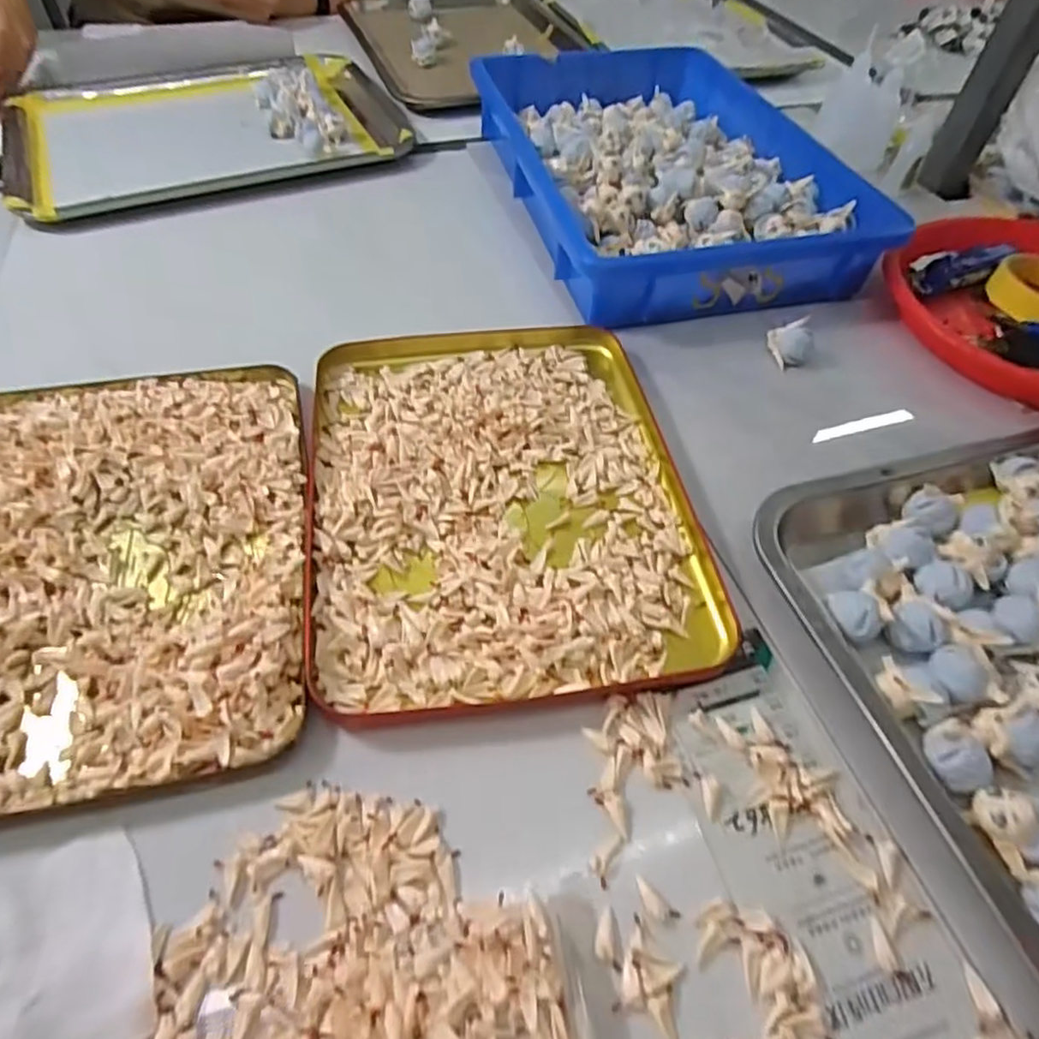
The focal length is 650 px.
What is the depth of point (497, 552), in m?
0.36
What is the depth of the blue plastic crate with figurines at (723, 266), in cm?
56.1
